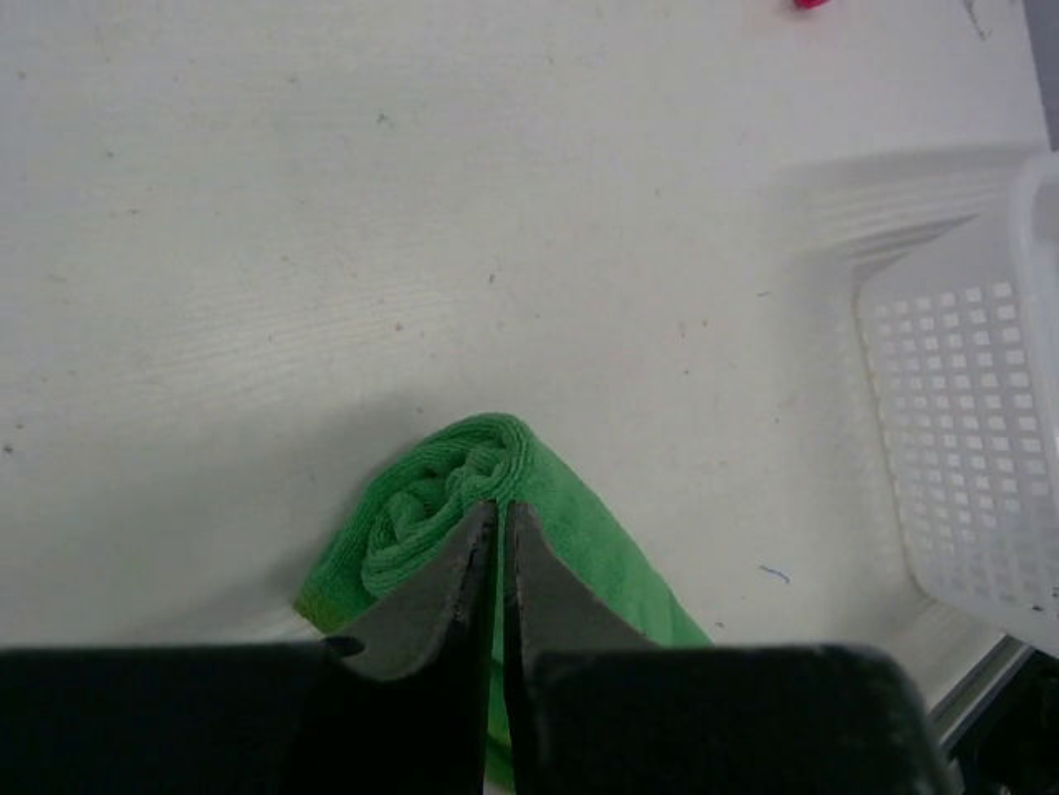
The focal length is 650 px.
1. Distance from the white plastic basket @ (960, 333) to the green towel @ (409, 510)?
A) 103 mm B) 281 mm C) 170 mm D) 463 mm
B
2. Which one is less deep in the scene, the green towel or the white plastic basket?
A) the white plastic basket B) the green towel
B
